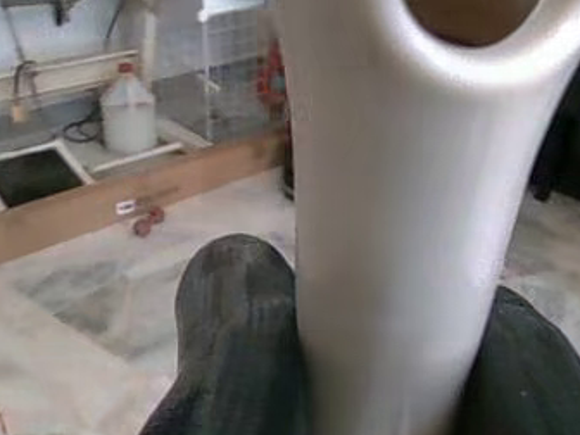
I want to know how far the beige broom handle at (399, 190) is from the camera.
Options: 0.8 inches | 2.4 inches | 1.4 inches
2.4 inches

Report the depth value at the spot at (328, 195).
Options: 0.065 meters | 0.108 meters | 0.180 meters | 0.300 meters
0.065 meters

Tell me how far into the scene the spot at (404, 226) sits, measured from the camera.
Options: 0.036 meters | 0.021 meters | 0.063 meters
0.063 meters

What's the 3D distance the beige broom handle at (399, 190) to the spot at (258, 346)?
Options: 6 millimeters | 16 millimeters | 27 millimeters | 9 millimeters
27 millimeters

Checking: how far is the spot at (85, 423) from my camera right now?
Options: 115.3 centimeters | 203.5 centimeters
115.3 centimeters

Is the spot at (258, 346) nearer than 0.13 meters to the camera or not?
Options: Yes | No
Yes

